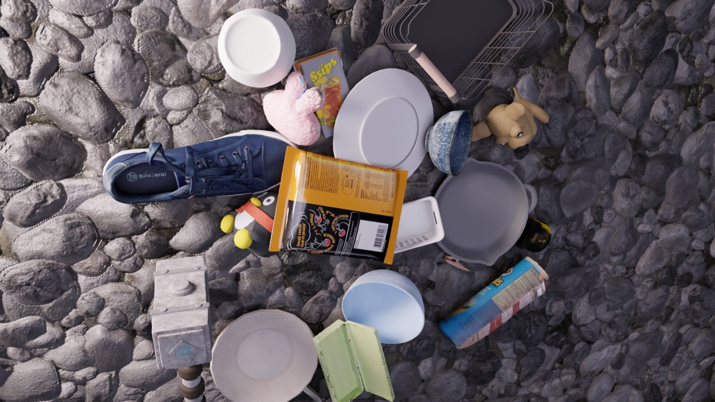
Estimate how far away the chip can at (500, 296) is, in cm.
102.1
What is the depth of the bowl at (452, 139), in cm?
88.8
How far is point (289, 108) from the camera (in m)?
0.76
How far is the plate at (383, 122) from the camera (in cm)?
85.0
